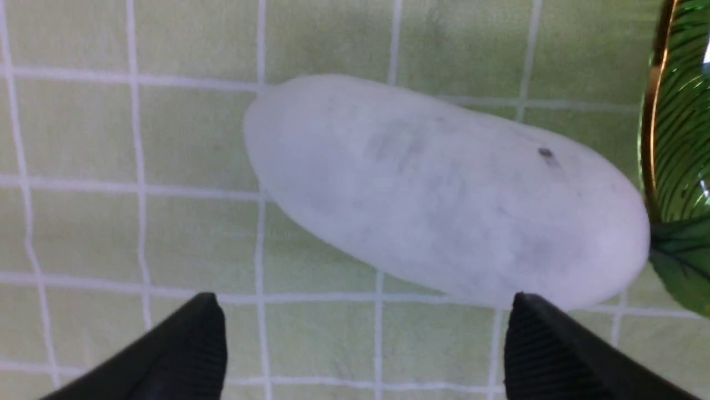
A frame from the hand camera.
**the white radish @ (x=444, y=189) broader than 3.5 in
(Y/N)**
N

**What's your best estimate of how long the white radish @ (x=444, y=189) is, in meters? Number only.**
0.126

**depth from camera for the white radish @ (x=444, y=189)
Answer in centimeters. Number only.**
13.9

